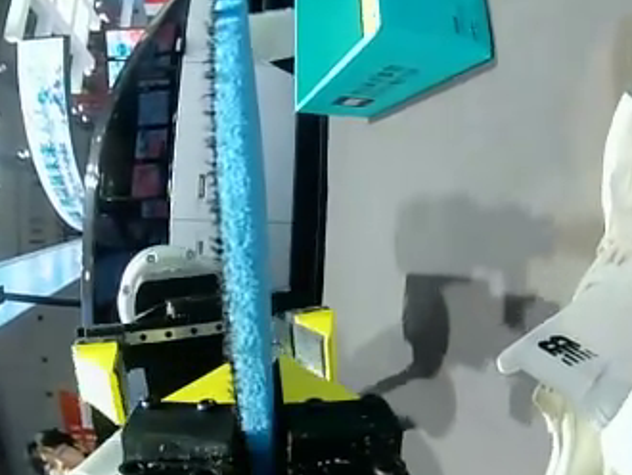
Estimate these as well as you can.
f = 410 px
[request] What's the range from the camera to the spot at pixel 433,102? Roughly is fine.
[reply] 0.51 m.
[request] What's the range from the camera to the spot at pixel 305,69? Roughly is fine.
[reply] 0.67 m.
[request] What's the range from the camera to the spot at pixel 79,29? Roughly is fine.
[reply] 5.69 m.
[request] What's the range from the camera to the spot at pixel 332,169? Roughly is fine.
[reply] 0.94 m.
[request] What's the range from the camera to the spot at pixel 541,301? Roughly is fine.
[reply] 0.33 m.
